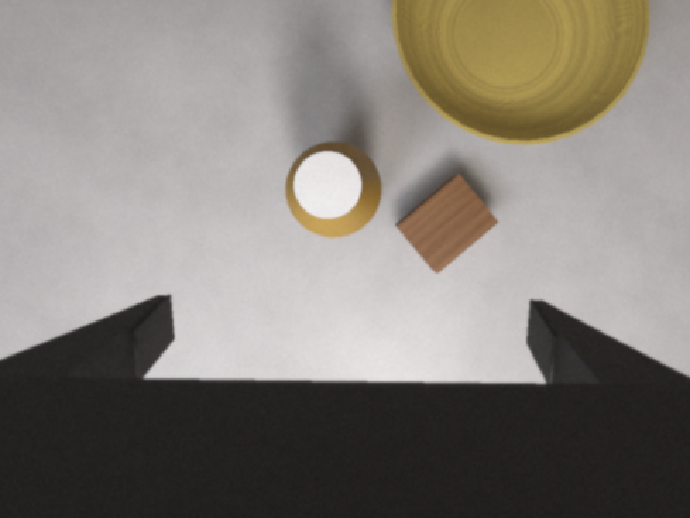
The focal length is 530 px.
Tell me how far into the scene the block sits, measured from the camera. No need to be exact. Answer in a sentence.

Seen from the camera, the block lies at a depth of 36 cm.

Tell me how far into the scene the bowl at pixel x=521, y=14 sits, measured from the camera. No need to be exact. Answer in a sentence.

Seen from the camera, the bowl lies at a depth of 40 cm.

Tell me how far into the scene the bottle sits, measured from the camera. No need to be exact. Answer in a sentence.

Seen from the camera, the bottle lies at a depth of 24 cm.

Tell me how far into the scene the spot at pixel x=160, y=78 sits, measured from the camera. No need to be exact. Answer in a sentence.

Seen from the camera, the spot at pixel x=160, y=78 lies at a depth of 39 cm.

